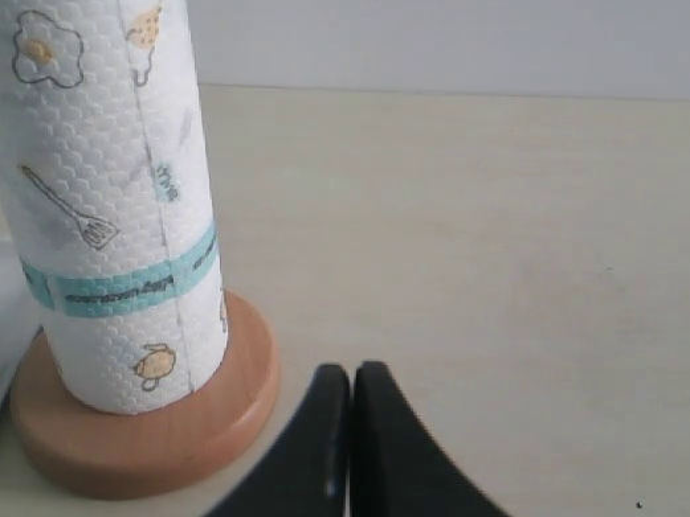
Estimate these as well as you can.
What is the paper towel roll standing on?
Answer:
It is standing on a round brown base that rests on the table.
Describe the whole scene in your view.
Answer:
A white roll printed with kitchen-themed drawings and a teal band stands upright on a round brown base at the left of a pale tabletop. The rest of the tabletop is mostly bare apart from a few small dark specks, with a plain light surface behind it. My two dark gripper fingers reach in from the bottom, and part of a white object shows at the left edge.
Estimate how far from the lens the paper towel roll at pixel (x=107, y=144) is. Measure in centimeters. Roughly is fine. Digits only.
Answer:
21
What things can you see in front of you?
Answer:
I can see a patterned paper towel roll, a round brown base, a light-coloured tabletop, part of a white object at the left edge, and my dark gripper fingers.
